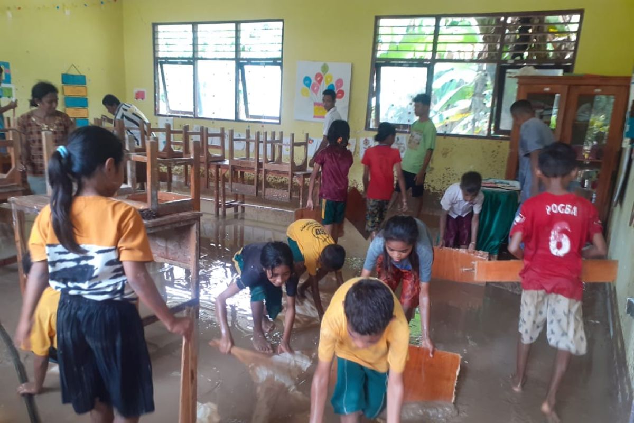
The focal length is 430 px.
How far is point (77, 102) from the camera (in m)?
6.88
